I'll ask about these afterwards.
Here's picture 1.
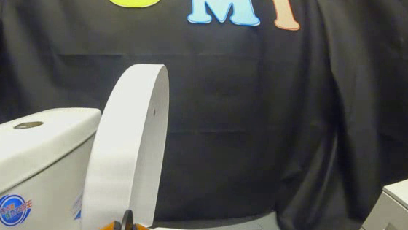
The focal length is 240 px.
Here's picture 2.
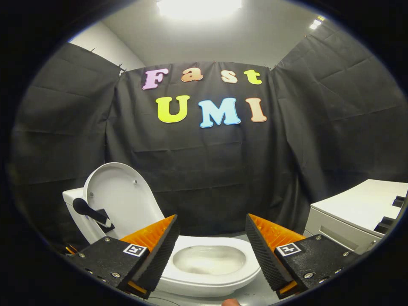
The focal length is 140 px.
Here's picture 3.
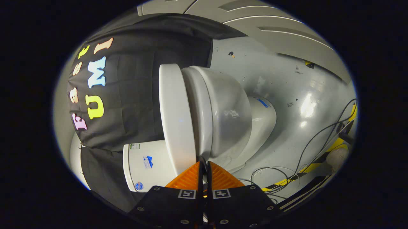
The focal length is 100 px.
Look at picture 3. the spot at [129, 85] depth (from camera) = 762 mm
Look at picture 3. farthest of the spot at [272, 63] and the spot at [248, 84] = the spot at [248, 84]
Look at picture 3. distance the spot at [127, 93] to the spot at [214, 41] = 1068 mm
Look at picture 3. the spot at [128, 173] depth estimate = 321 mm
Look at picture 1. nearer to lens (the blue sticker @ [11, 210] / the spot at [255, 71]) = the blue sticker @ [11, 210]
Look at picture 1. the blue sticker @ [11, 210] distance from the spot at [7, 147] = 77 mm
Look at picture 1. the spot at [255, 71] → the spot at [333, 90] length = 465 mm
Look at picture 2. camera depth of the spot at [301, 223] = 786 mm
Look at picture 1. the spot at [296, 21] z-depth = 1282 mm
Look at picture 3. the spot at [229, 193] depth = 60 mm
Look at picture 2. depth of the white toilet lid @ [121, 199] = 401 mm
